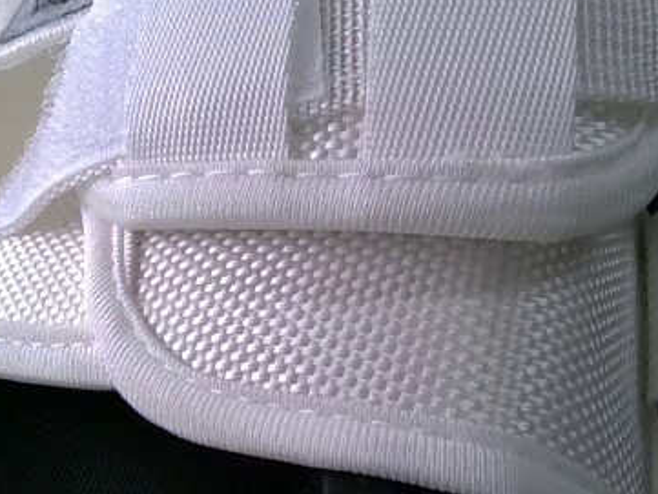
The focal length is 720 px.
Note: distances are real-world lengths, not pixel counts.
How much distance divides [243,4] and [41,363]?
0.046 m

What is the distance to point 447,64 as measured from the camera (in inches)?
2.95

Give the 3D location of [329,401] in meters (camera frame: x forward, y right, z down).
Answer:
(0.066, 0.000, 0.014)

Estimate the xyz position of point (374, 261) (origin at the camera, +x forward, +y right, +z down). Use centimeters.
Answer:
(7.1, 0.4, 0.2)

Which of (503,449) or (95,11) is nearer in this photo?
(503,449)

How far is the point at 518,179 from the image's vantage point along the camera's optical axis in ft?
0.233

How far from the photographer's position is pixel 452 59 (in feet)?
0.247

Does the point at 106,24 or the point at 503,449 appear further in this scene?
the point at 106,24

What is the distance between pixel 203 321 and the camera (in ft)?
0.237

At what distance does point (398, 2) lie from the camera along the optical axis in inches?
3.06

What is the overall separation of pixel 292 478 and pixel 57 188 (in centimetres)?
4.5

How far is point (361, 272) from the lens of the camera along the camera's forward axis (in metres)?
0.071

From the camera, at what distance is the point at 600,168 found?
0.074m

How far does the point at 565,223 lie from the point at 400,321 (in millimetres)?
19

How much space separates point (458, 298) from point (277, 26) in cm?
3.4

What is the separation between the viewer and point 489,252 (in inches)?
2.84

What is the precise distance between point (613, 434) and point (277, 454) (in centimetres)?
3.6

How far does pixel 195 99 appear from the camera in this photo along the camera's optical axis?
7.8 centimetres

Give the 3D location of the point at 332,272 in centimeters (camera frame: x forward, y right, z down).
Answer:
(7.1, 0.0, 0.3)

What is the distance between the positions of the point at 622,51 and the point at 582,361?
34 millimetres
